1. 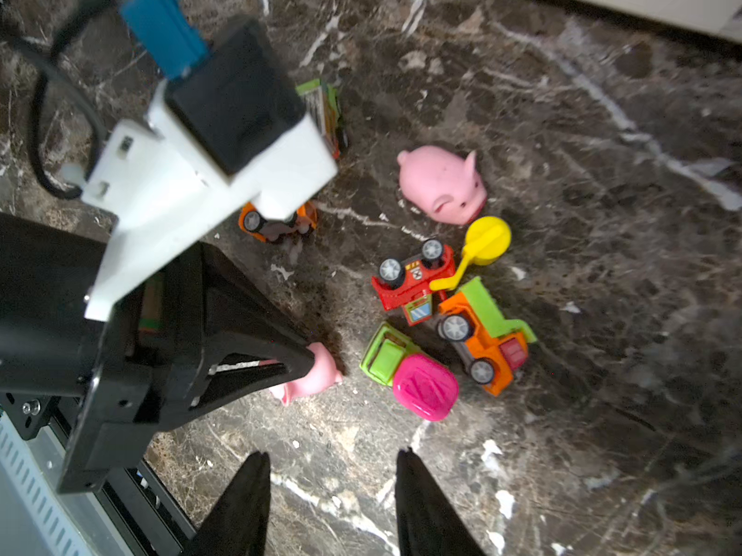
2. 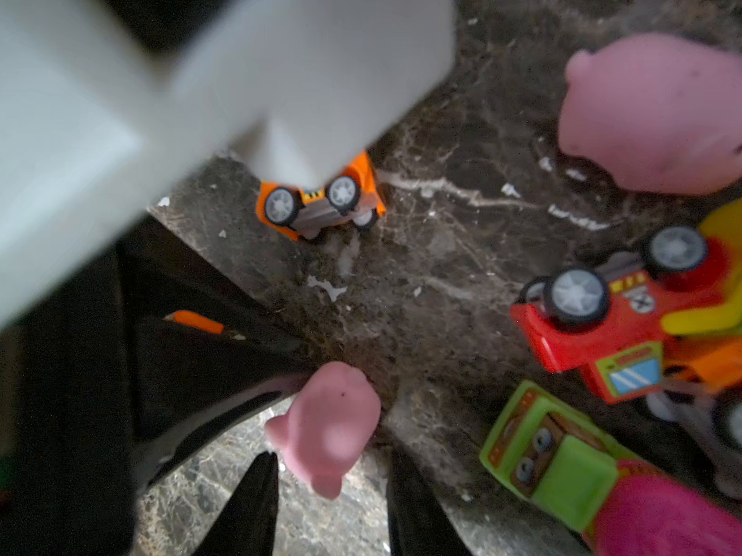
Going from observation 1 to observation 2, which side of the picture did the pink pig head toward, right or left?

left

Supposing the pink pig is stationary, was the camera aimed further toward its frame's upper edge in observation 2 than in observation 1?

yes

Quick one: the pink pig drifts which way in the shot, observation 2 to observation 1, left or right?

right

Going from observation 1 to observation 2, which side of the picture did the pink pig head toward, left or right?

left

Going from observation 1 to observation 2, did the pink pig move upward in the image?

no

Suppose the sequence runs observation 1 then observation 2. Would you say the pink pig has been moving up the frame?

no

